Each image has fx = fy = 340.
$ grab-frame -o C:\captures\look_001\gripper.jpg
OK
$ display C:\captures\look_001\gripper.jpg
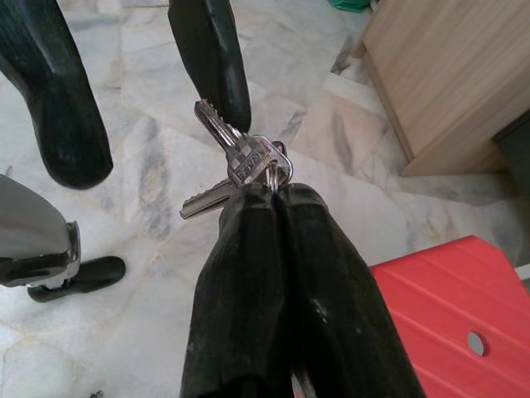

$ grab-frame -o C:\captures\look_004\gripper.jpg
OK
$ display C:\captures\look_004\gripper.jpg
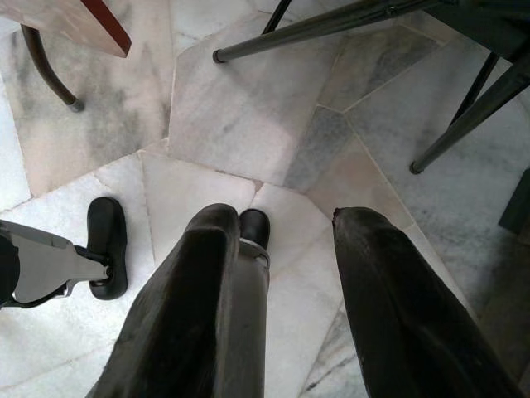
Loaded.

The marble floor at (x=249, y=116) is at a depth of 648 mm.
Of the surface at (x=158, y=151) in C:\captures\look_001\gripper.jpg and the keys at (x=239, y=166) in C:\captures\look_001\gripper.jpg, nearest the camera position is the keys at (x=239, y=166) in C:\captures\look_001\gripper.jpg.
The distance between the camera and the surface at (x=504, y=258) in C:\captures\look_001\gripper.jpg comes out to 514 mm.
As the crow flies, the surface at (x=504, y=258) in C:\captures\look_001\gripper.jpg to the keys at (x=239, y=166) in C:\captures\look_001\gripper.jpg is 568 mm.
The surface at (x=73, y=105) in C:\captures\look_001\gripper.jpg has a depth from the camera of 87 mm.
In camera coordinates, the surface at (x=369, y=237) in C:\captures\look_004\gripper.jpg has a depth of 76 mm.
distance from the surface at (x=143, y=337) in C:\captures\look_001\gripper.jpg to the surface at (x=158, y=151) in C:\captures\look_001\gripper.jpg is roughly 485 mm
